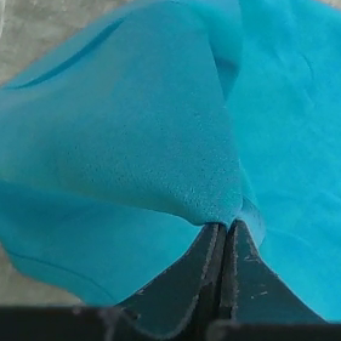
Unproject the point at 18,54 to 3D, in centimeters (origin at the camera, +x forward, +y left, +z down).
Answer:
(25.2, 7.5, -5.8)

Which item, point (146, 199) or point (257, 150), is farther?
point (257, 150)

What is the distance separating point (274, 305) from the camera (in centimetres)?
8.0

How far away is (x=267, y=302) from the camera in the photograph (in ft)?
0.265

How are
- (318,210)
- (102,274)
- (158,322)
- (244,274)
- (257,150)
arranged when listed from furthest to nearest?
(318,210)
(257,150)
(102,274)
(244,274)
(158,322)

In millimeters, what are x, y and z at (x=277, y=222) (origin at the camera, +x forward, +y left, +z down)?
(344, -79, 39)

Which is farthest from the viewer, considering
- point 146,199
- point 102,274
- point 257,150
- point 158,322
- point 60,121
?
point 257,150

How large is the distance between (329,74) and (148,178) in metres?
0.218

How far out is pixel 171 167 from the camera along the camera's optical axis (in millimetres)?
169

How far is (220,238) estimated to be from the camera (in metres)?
0.123

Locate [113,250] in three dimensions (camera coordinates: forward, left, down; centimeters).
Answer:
(28.5, 3.2, 4.7)

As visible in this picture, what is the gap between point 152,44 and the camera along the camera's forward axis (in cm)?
21.6

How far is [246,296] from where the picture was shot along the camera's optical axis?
84 mm

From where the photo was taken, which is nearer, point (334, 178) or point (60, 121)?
point (60, 121)

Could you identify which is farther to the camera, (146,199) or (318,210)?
(318,210)

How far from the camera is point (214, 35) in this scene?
24.6 cm

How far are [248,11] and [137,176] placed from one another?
0.559 ft

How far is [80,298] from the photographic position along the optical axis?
291 mm

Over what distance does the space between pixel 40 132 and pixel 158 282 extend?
13.3 centimetres

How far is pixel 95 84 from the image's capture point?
0.217m

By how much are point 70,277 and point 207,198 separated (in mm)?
151

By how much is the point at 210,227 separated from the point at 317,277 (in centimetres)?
27.1

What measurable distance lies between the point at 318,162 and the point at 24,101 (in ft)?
0.700
